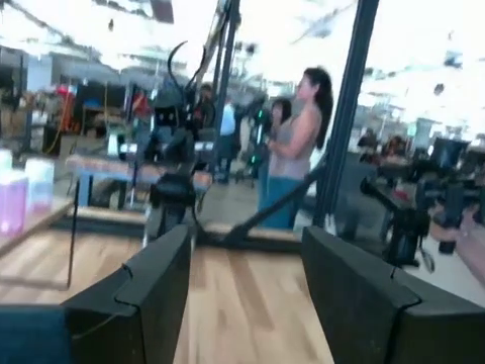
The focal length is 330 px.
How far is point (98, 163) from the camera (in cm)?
172.9
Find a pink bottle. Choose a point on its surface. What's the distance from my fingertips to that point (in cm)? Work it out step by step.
Where the fingertips would meet: pixel (252, 242), depth ≈ 11.0 cm
Pink bottle: pixel (12, 178), depth ≈ 32.2 cm
Ahead = object depth − fingertip depth = 32.2 − 11.0 = 21.2 cm
Right of the fingertips ≈ -21.8 cm
Down from the fingertips ≈ -2.5 cm
Distance = √(ahead² + right² + down²) = √(21.2² + (-21.8)² + (-2.5)²) = 30.5 cm
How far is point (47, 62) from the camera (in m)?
4.148
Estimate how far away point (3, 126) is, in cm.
424.5
